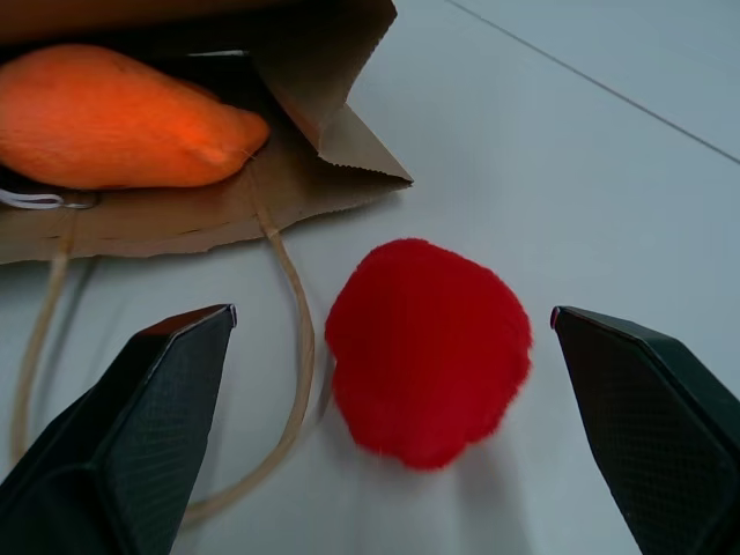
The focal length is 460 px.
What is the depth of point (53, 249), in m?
0.157
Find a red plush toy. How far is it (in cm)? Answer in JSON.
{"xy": [431, 348], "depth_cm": 10.9}
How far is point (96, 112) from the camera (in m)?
0.151
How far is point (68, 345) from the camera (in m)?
0.145
